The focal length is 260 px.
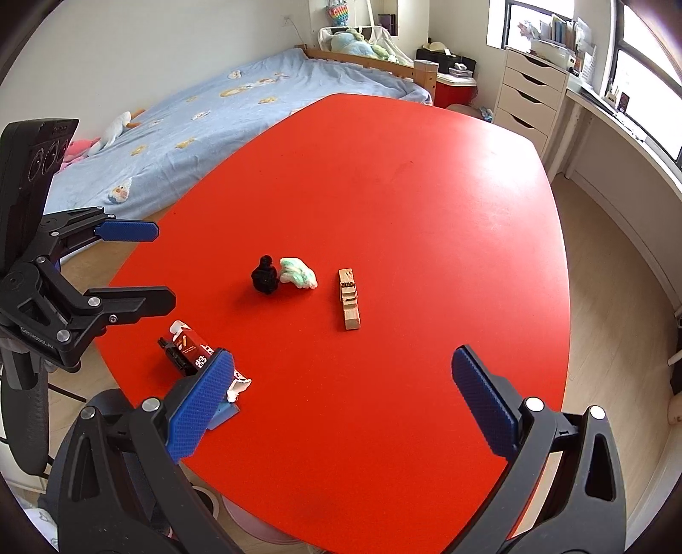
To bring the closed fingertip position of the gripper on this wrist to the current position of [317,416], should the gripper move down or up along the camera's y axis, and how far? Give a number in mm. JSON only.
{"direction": "down", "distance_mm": 66}

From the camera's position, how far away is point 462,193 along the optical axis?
11.99 inches

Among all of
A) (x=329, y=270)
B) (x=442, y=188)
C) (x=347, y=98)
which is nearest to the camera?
(x=329, y=270)

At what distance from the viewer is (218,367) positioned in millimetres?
95

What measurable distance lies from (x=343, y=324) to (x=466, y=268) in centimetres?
13.2

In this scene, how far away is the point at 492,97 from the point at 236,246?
2.087 metres

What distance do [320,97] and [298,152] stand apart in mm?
499

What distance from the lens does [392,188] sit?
1.023 ft

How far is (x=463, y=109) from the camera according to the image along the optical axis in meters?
1.465

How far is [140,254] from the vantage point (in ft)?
0.907

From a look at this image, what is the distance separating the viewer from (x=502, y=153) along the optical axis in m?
0.373

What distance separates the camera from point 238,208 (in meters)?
0.309

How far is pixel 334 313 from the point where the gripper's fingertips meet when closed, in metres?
0.092

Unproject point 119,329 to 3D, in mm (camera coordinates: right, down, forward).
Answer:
(-251, 60, 215)

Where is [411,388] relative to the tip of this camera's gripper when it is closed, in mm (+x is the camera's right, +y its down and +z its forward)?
(52, 48, 51)

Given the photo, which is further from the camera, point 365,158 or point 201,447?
point 365,158

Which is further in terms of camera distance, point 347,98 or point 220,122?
point 220,122

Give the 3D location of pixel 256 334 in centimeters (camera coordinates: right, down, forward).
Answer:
(-7.2, 5.0, 21.2)

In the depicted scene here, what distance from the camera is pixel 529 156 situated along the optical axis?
0.373m

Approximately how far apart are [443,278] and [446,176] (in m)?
0.175

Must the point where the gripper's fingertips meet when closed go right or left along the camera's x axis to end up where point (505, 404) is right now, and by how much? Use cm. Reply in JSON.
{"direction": "right", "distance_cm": 5.3}

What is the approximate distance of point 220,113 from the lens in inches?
29.49

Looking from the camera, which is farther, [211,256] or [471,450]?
[211,256]

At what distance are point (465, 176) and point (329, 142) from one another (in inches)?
8.65

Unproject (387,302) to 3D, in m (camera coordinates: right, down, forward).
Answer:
(0.040, 0.022, 0.224)

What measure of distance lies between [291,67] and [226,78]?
1.287 ft

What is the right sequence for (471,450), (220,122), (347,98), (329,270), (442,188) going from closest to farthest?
(471,450) → (329,270) → (442,188) → (347,98) → (220,122)
